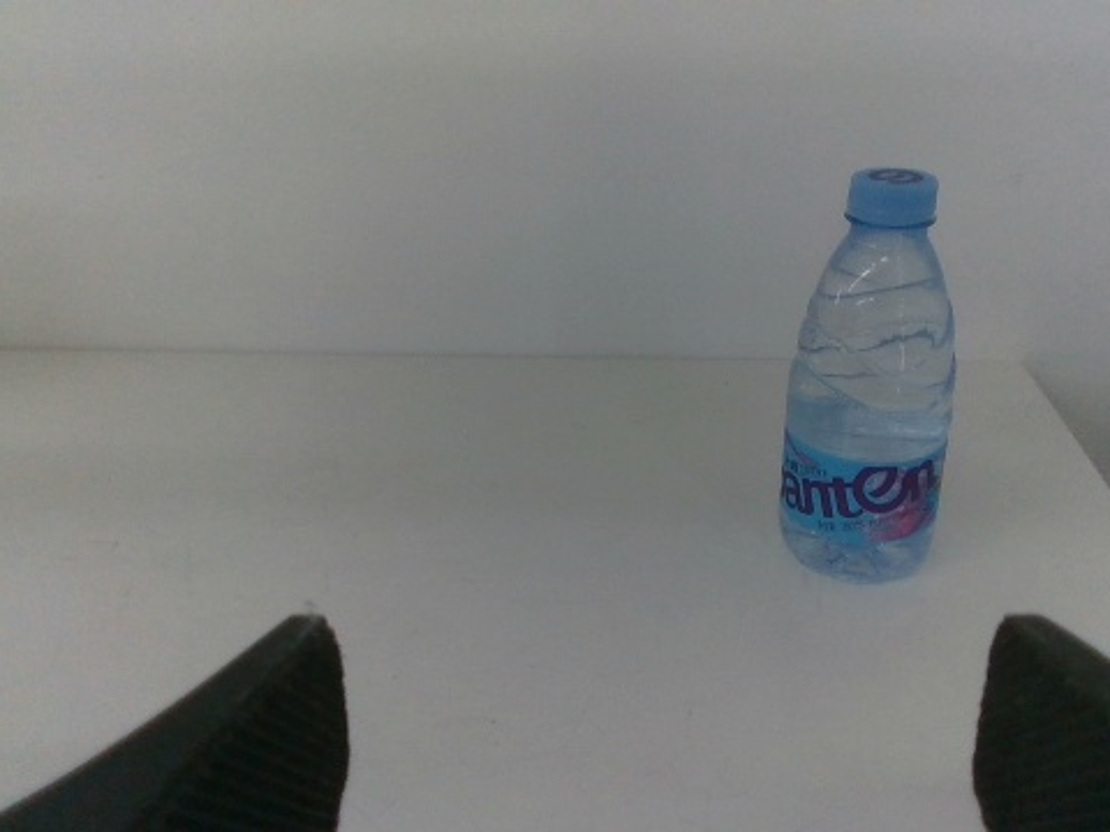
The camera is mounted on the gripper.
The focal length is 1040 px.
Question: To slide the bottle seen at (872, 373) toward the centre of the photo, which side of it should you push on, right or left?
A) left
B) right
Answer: B

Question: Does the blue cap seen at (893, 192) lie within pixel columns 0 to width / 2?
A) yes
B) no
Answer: B

